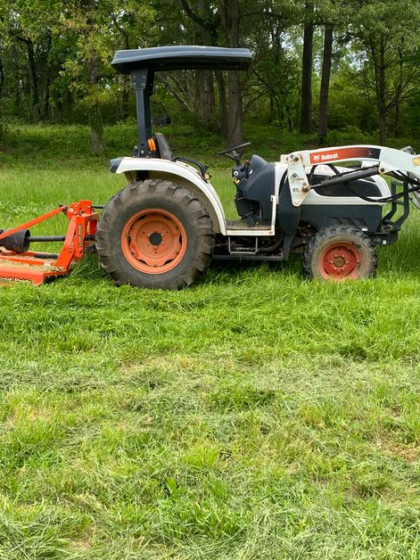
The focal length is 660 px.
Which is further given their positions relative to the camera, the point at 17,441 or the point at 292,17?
the point at 292,17

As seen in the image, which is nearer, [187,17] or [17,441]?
[17,441]

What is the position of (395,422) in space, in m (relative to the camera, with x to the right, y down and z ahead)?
(0.91, 0.70, 3.26)

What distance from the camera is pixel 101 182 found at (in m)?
13.2

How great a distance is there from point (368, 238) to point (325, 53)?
20.1 metres

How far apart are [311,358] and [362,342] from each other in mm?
432

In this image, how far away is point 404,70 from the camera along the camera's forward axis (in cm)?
2813

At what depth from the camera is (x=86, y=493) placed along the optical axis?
2.60m

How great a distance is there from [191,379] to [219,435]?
0.74 meters

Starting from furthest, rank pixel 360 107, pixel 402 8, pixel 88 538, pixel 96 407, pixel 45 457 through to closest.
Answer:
1. pixel 360 107
2. pixel 402 8
3. pixel 96 407
4. pixel 45 457
5. pixel 88 538

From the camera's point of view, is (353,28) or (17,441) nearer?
(17,441)

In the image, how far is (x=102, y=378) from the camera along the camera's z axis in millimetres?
3843

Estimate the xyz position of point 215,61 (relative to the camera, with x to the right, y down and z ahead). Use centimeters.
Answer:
(4, -200, 611)

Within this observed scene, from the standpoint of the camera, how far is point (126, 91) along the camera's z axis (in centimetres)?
2169

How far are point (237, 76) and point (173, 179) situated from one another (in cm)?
1477

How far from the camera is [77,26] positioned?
18.3 m

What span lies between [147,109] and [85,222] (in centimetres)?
123

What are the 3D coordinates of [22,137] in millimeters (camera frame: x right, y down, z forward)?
(-7364, -5570, 25653)

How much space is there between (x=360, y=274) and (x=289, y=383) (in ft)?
8.20

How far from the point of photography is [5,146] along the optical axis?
2476cm

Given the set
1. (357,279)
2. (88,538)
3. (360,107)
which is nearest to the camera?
(88,538)

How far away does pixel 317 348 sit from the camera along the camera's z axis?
439cm

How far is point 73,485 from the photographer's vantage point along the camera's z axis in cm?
265
